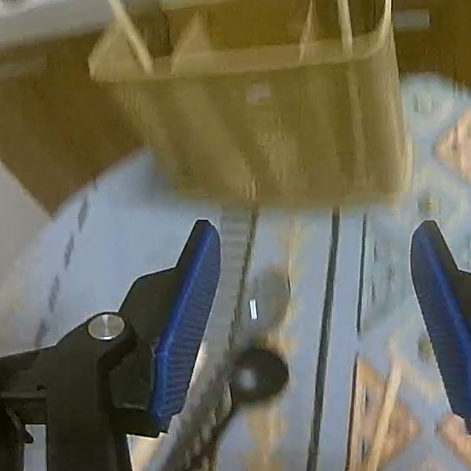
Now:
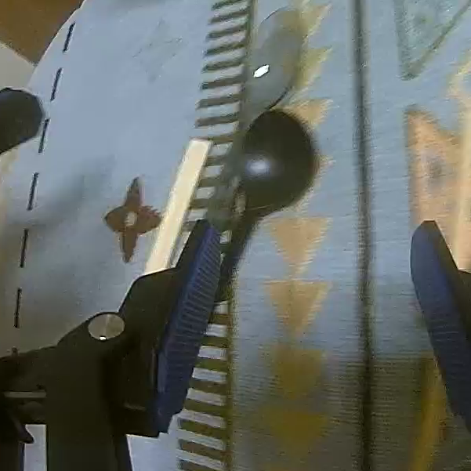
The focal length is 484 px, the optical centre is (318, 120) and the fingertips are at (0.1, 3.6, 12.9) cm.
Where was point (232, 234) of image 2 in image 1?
[219, 419]
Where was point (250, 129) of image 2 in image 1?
[240, 354]
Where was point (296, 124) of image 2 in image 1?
[275, 355]
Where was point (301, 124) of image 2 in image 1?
[278, 355]
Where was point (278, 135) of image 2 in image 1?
[260, 359]
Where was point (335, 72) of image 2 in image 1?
[309, 320]
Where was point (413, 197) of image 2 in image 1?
[350, 415]
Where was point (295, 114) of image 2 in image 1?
[274, 348]
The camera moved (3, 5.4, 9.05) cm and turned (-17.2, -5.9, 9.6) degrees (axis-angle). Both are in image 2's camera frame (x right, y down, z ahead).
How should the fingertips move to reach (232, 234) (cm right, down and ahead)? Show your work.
Same point in image 1: (219, 419)
Lens distortion: too large to triangulate
Estimated depth ≈ 20.7 cm
Right of the camera ≈ -3.8 cm
Down from the camera ≈ 5.1 cm
From the fingertips = (right, down, depth) - fingertips = (-3.8, 5.1, 20.7) - (0.1, 3.6, 12.9) = (-3.9, 1.5, 7.8) cm
Between the fingers? no
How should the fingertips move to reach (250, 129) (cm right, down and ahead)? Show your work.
Same point in image 1: (240, 354)
Lens distortion: significant, but it mostly cancels in the depth
With the camera's turn undone = (240, 354) rotated by (17.2, 5.9, -9.6) degrees = (320, 197)
Disparity in x = 320 - 250 = 70 px
Pixels from centre = 320 - 318 = 2 px
Depth = (focal length * move right - pixels from centre * move ahead) / disparity = (484 * 3 - 2 * 9.05) / 70 = (1452 - 18.1) / 70 = 1433.9 / 70 = 20.5 cm
Right of the camera = (x - centre x) * depth / focal length = (250 - 318) * 20.5 / 484 = -2.9 cm
Down from the camera = (y - centre y) * depth / focal length = (129 - 120) * 20.5 / 484 = 0.4 cm
From the fingertips = (right, down, depth) - fingertips = (-2.9, 0.4, 20.5) - (0.1, 3.6, 12.9) = (-3.0, -3.2, 7.6) cm
Between the fingers? no
